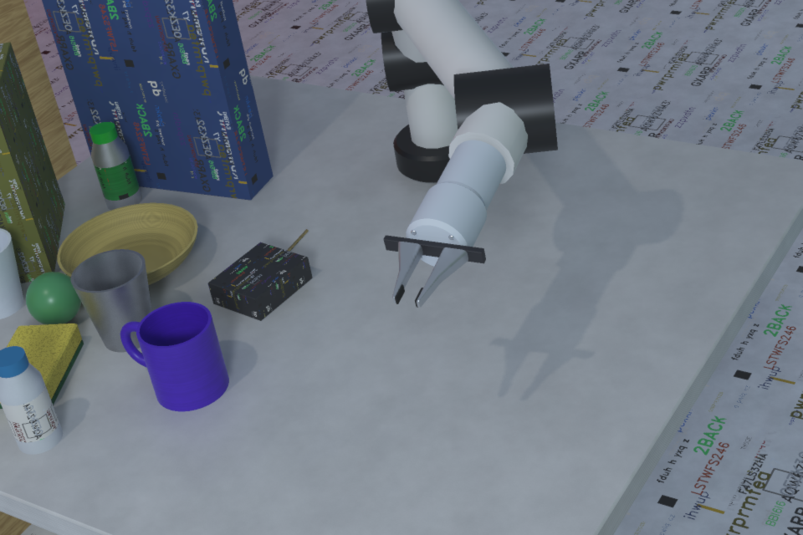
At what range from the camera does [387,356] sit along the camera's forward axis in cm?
132.4

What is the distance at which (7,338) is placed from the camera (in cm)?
144.6

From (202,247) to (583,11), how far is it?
2.319m

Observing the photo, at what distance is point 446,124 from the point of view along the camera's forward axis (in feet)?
5.110

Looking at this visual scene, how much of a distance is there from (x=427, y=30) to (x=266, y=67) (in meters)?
2.357

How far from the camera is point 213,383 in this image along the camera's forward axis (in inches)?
51.08

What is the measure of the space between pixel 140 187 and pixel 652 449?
772 millimetres

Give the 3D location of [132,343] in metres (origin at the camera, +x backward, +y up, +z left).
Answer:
(-1.337, -0.074, 0.262)

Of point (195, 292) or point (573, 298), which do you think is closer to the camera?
point (573, 298)

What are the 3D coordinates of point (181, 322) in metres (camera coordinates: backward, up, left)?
(-1.326, -0.053, 0.213)

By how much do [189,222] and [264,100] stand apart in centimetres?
34.0

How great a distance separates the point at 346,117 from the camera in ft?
5.718

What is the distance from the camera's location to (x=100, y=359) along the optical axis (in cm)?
139.0

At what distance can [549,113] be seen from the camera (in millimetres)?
1227

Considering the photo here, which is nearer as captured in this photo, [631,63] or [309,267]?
[309,267]

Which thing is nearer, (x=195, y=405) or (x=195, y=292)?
(x=195, y=405)

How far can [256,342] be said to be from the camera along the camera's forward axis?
137.4cm
